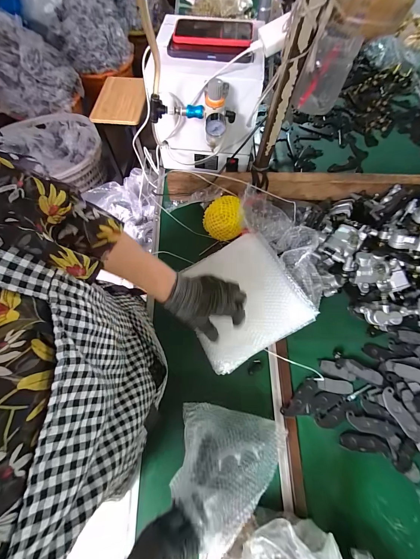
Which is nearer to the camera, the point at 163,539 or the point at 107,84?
the point at 163,539

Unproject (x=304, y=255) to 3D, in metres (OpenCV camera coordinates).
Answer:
(0.198, -0.057, 0.522)

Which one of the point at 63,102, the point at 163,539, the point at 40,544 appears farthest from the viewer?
the point at 63,102

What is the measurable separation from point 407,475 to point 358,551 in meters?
0.15

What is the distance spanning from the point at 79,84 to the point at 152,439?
1777mm

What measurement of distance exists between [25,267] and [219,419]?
429 mm

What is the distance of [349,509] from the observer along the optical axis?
18.92 inches

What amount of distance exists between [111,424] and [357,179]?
69.2 centimetres

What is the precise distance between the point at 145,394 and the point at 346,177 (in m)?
0.63

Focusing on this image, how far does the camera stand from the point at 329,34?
0.33 metres

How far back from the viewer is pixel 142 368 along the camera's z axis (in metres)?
0.34

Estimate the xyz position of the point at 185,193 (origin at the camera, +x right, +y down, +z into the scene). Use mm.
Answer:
(-62, -224, 616)

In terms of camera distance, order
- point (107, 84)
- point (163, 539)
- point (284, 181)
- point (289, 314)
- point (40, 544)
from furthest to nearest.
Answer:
1. point (107, 84)
2. point (284, 181)
3. point (289, 314)
4. point (163, 539)
5. point (40, 544)

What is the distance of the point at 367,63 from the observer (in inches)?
33.79

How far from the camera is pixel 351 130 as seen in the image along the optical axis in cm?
76.2

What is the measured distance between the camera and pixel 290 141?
74.5 centimetres

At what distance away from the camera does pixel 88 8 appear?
1272mm

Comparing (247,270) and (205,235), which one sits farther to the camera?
(205,235)

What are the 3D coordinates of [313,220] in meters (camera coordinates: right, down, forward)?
(0.241, -0.143, 0.570)

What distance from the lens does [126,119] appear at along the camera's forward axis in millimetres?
1074

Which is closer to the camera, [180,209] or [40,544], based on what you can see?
[40,544]

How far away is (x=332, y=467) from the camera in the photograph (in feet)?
1.63

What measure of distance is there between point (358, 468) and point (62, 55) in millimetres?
2250
